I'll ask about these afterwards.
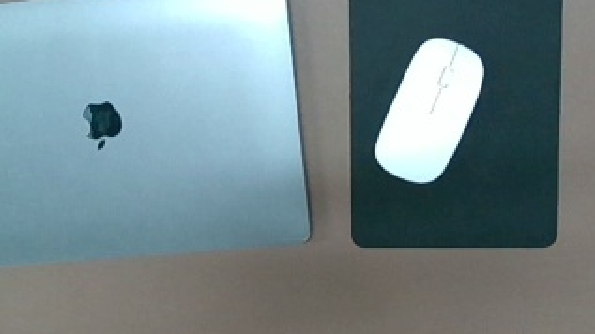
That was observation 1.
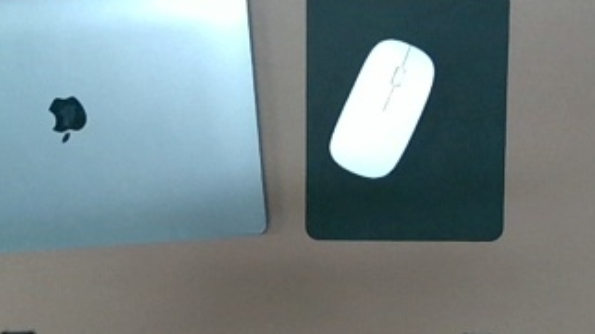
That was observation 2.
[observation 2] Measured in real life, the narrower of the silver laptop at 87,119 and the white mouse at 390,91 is the white mouse.
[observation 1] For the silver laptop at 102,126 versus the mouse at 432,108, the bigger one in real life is the silver laptop.
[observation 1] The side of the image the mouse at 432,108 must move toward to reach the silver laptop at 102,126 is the left.
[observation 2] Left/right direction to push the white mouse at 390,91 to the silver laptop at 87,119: left.
